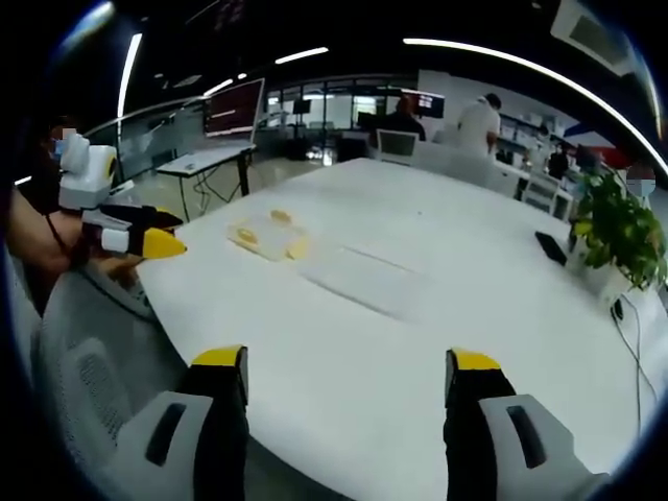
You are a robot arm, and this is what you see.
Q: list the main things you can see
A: gripper jaws, table, clear plastic items, plant, chairs, monitor, people
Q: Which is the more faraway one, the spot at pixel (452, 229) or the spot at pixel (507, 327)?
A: the spot at pixel (452, 229)
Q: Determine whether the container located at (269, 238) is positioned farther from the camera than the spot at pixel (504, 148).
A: no
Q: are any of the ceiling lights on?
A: yes, several are lit
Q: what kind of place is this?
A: It's an indoor office or lab space with desks, chairs and glass partitions.
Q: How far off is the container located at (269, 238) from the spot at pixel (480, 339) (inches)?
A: 16.2 in
